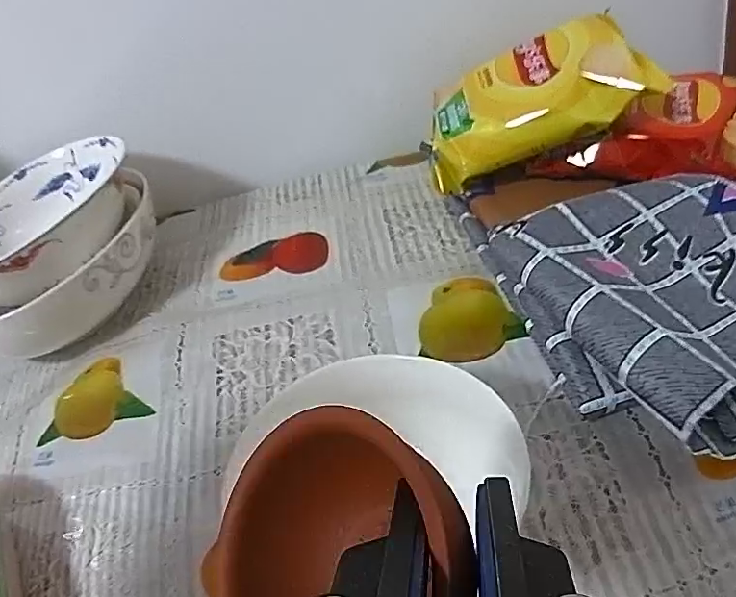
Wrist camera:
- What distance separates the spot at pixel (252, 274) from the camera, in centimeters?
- 43.2 cm
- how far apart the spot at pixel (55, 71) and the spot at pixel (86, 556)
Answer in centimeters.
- 39.5 cm
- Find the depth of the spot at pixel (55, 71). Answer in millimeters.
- 445 mm
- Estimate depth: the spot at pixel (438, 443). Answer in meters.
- 0.251 m
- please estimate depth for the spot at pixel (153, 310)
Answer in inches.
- 16.6 in
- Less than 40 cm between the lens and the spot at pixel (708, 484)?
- Yes
